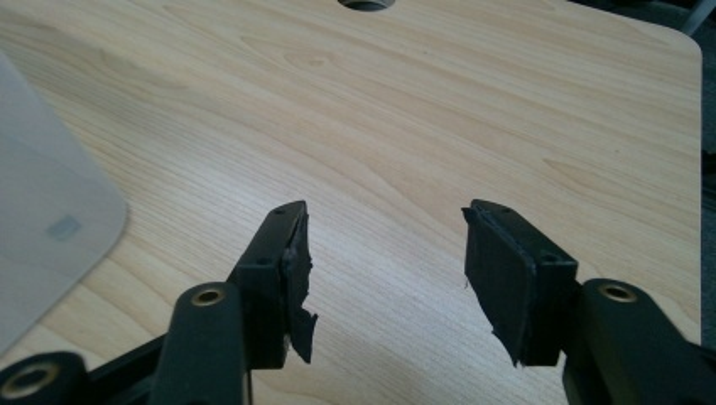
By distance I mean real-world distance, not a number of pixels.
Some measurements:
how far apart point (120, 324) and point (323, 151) 0.124 m.
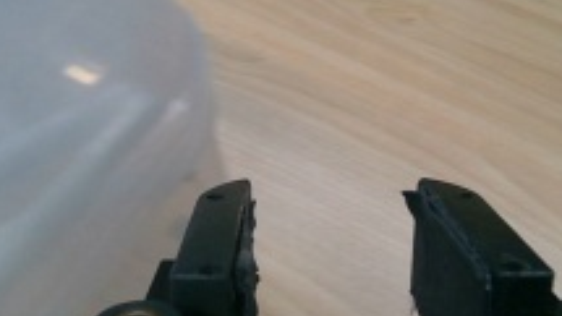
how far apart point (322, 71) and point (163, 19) 0.102 m.
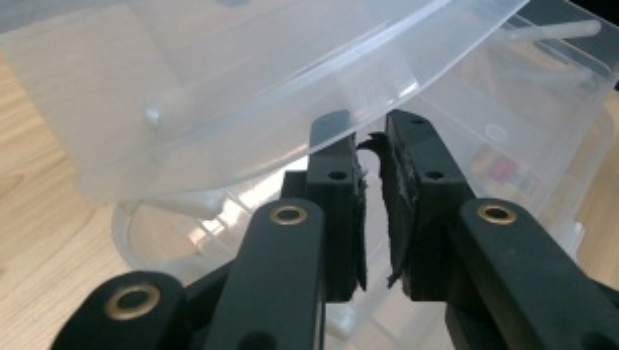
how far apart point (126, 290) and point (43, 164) 0.338 m.
